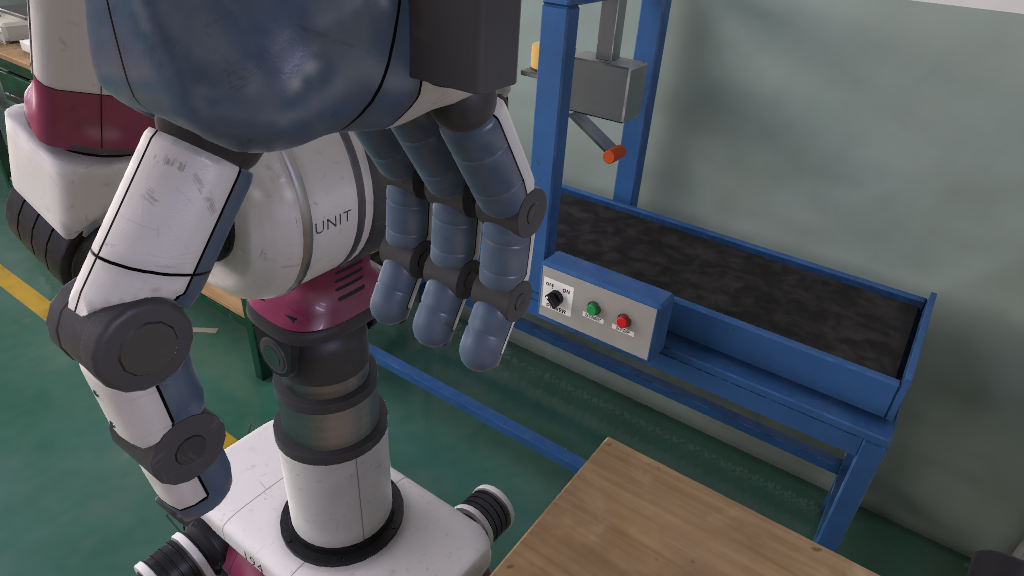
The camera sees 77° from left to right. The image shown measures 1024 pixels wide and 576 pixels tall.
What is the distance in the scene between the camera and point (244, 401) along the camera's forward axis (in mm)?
2087

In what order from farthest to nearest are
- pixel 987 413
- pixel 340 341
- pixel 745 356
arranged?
pixel 987 413
pixel 745 356
pixel 340 341

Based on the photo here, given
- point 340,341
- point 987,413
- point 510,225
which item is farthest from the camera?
point 987,413

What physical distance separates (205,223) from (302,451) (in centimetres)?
82.1

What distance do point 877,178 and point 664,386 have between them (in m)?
0.830

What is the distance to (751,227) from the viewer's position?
171.4 cm

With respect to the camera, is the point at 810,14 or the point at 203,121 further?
the point at 810,14

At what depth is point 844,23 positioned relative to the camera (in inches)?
55.42

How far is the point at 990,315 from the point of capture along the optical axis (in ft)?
4.821

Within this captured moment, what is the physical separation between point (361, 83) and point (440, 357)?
2.234 m

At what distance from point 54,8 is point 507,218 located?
35.7cm

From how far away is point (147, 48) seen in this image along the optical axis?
4.71 inches

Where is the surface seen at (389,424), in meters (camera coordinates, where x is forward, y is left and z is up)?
(2.034, 0.384, -0.428)

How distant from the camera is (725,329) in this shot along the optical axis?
132.2 centimetres

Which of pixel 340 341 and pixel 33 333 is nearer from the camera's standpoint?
pixel 340 341

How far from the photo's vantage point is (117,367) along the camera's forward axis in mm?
136

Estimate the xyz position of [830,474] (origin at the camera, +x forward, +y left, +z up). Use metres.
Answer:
(1.873, -0.920, -0.539)

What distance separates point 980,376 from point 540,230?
110.2cm

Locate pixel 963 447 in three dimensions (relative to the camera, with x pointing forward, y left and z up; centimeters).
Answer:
(162.2, -113.0, -39.9)

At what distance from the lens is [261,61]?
0.399 ft

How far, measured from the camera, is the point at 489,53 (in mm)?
126

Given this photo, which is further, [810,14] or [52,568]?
[52,568]

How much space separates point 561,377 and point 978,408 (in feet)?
3.901
